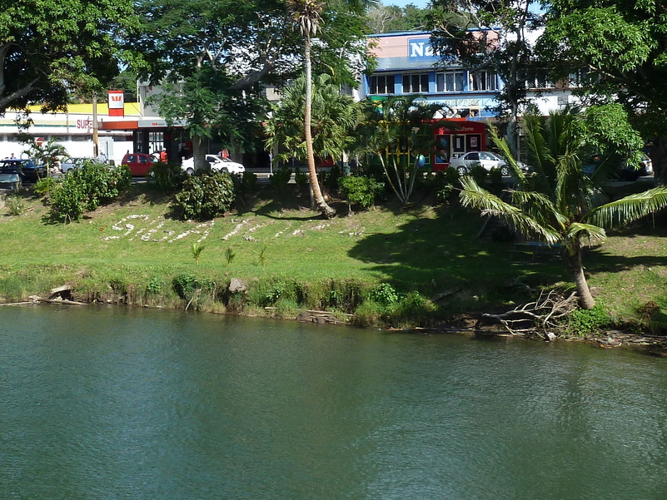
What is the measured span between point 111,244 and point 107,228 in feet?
6.75

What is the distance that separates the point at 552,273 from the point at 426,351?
240 inches

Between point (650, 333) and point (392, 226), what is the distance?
1228cm

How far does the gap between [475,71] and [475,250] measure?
1009 cm

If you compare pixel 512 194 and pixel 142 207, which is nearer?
pixel 512 194

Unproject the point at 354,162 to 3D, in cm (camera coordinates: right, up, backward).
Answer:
(90, 385, -4378)

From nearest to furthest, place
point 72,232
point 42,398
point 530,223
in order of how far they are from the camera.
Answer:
point 42,398, point 530,223, point 72,232

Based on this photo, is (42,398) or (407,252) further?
(407,252)

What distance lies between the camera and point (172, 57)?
47113mm

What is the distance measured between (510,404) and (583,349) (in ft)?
20.1

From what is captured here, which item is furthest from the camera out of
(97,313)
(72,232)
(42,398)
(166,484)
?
(72,232)

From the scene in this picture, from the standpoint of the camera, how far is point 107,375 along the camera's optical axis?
26.1 m

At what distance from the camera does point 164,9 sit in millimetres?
47417

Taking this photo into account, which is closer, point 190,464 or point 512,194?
point 190,464

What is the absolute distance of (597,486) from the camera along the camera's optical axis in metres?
19.6

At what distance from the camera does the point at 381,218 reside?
1594 inches

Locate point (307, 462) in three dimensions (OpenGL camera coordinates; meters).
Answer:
(-0.55, -4.25, -20.44)

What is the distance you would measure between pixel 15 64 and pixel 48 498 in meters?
33.7

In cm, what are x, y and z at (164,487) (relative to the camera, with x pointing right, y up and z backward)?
(-321, -448, -1899)

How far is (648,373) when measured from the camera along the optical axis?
87.6ft

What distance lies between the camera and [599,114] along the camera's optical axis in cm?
2867

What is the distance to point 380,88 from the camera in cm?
6792

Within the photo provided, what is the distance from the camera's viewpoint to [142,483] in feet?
62.8
